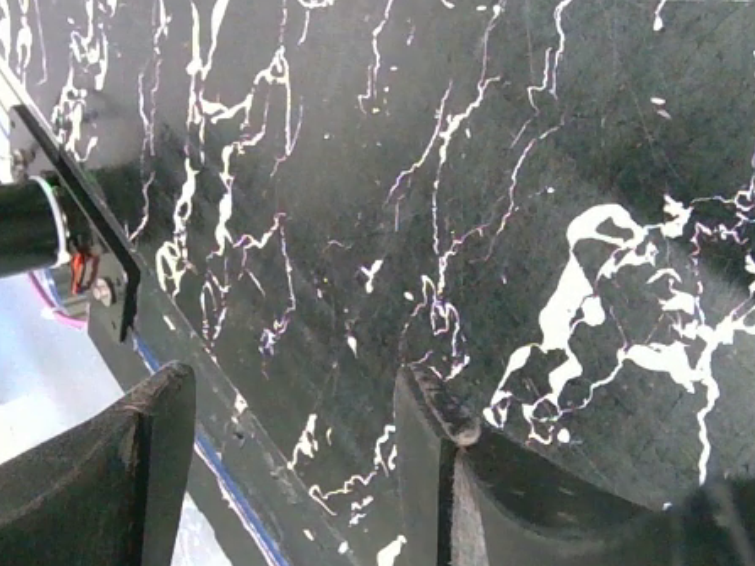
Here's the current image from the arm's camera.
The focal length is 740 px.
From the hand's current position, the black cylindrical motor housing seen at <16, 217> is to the left.
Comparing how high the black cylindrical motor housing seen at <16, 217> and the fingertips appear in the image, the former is higher.
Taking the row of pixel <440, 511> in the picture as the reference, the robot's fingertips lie above it.
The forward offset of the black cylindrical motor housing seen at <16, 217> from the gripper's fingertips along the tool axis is 264 mm.
